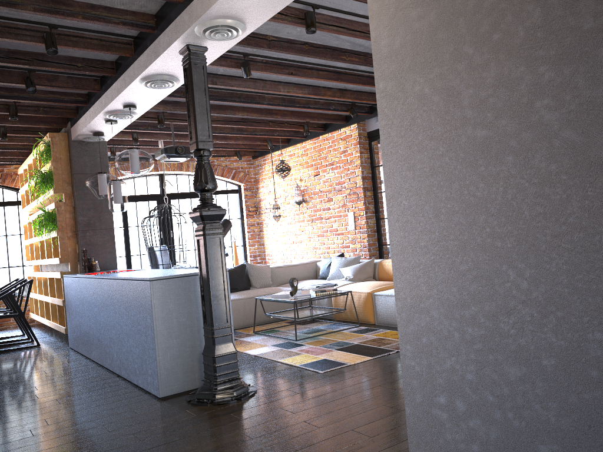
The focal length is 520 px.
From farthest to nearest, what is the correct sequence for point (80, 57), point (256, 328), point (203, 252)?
point (256, 328)
point (80, 57)
point (203, 252)

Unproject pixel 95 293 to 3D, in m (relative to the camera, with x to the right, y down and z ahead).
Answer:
(-1.92, 0.60, 4.85)

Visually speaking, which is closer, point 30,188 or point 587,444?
point 587,444

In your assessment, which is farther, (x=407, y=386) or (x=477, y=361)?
(x=407, y=386)

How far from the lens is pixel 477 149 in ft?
5.40

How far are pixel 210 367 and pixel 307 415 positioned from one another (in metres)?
0.83

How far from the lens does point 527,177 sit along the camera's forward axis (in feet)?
4.98

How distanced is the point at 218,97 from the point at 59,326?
3386 millimetres

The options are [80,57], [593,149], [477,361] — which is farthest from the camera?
[80,57]

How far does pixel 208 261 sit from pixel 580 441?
99.1 inches

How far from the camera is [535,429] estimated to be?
5.07 ft

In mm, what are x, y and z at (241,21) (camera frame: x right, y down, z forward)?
(-380, -1310, 3287)

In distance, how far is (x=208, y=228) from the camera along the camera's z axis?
351 centimetres

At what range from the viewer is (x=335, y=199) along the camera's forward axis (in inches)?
311

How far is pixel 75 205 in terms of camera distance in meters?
6.18

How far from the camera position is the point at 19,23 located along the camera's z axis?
12.3 ft

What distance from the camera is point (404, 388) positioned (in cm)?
198

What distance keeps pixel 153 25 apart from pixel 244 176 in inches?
235

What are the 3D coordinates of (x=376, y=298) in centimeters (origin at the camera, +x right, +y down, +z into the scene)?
(82, 75, 569)

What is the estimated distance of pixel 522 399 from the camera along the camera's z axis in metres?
1.58

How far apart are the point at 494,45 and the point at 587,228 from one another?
0.61 meters

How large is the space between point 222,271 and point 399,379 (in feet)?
4.64

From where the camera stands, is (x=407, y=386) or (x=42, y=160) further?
(x=42, y=160)
